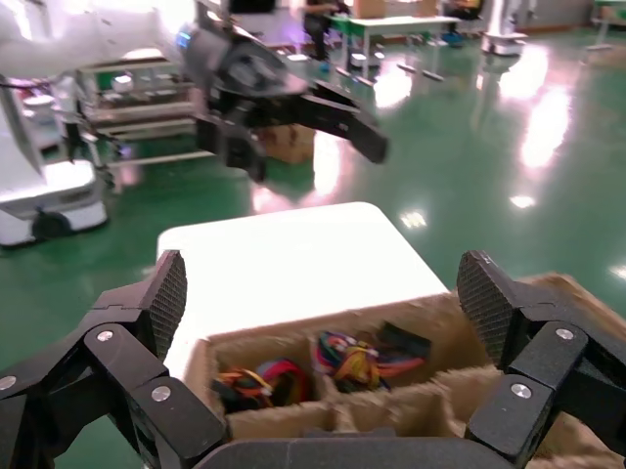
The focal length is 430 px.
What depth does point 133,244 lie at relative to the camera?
79.18 inches

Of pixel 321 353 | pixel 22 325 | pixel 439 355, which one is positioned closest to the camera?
pixel 321 353

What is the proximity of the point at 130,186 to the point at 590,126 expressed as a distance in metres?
3.331

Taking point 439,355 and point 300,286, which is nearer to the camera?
point 439,355

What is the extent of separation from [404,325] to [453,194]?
2.189m

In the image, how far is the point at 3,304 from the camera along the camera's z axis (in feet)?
5.375

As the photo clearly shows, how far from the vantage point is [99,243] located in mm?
2001

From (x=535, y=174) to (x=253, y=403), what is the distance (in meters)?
2.763

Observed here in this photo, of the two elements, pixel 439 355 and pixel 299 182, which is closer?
pixel 439 355

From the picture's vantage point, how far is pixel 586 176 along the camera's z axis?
2.643 metres

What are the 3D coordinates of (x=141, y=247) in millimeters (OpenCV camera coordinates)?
(-819, 63, 1993)

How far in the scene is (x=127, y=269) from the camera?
184.8 cm

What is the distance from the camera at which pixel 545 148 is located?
3.010m

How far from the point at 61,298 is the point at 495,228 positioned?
6.662ft

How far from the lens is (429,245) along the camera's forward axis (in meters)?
2.068

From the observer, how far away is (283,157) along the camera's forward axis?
296.7 cm

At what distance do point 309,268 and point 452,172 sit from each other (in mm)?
2070

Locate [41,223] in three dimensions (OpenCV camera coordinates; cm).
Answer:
(-126.6, -5.3, 191.8)

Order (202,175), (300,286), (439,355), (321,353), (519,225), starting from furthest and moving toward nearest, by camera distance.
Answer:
(202,175)
(519,225)
(300,286)
(439,355)
(321,353)

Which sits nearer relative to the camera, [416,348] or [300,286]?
[416,348]

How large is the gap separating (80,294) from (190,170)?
1.257m

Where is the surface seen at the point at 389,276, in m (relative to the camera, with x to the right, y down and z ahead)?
(0.157, 0.086, 0.887)

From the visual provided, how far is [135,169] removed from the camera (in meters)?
2.731
